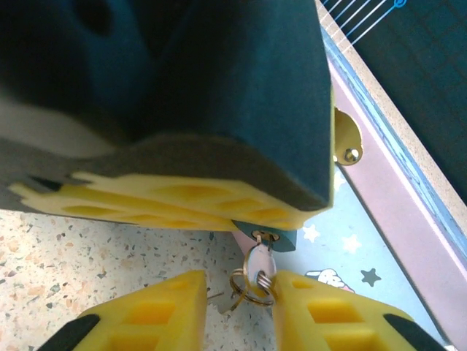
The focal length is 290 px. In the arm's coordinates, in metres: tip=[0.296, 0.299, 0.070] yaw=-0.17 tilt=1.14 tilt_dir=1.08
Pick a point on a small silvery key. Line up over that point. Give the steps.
Small silvery key: pixel (257, 265)
Where the gripper would land: (238, 284)
Gap right in the picture ≈ -0.004 m
Gap up in the picture ≈ 0.002 m
Picture right, in the arm's axes = (cos(yaw), sin(yaw)) = (cos(-0.17), sin(-0.17)) = (0.986, -0.169)
Picture up, in the arm's axes = (-sin(yaw), cos(yaw)) = (0.169, 0.986)
Move = gap right × picture right + gap up × picture up = -0.004 × (0.986, -0.169) + 0.002 × (0.169, 0.986) = (-0.004, 0.003) m
Target = tip + move = (0.296, 0.299) + (-0.004, 0.003) = (0.292, 0.302) m
Length of the move = √((-0.004)² + 0.003²) = 0.005 m
Lined up to begin with (within 0.02 m)? 0.005 < 0.02, so yes
